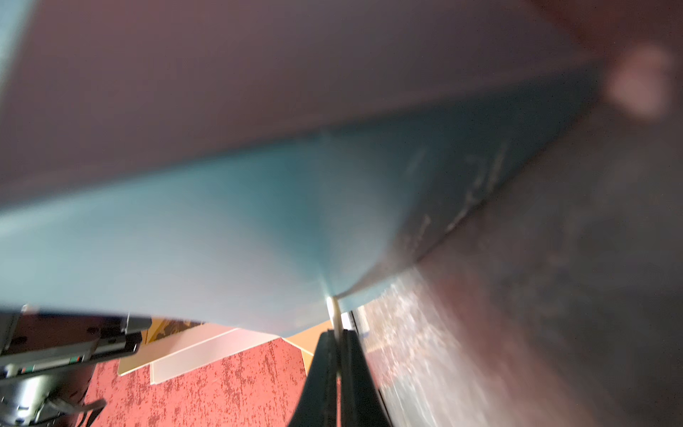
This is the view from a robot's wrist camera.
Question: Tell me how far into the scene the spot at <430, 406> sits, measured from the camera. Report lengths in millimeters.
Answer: 125

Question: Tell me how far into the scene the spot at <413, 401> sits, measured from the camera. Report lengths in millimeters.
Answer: 149

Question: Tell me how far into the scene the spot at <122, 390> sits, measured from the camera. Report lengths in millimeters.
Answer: 594

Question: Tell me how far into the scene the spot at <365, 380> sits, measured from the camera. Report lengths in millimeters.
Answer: 68

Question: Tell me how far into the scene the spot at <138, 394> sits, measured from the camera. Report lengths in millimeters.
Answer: 592

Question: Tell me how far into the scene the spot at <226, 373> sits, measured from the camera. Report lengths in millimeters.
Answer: 619

